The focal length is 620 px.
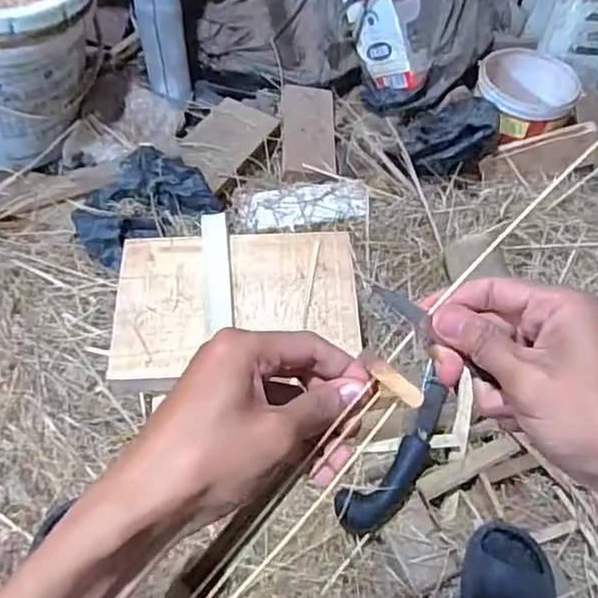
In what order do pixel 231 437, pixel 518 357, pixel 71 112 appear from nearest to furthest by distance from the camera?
pixel 231 437 < pixel 518 357 < pixel 71 112

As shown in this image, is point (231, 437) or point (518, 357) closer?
point (231, 437)

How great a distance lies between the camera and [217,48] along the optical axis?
1.180 m

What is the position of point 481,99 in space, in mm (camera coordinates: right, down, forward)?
(317, -349, 1039)

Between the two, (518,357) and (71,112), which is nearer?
(518,357)

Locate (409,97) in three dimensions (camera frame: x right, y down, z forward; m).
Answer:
(0.209, -0.382, 1.131)

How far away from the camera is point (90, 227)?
0.955 m

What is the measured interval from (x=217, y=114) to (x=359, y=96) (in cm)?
29.7

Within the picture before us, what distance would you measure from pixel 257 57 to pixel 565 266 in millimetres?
691

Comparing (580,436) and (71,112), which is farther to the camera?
(71,112)

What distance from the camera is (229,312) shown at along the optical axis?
0.738 metres

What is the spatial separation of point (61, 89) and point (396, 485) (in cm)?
77.9

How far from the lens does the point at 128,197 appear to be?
1.015m

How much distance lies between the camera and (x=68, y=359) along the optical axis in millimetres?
888

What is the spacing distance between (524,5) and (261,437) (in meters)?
1.295

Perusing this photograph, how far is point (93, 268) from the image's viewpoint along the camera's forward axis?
968mm

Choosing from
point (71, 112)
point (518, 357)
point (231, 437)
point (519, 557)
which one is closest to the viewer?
point (231, 437)

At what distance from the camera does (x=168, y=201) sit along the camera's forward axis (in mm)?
1014

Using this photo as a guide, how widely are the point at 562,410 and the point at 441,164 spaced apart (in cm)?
80.4

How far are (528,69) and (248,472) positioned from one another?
1075mm

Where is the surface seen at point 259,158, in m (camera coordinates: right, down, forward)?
(-0.069, -0.253, 1.082)

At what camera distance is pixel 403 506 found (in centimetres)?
82.3

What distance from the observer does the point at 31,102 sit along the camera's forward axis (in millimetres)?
948
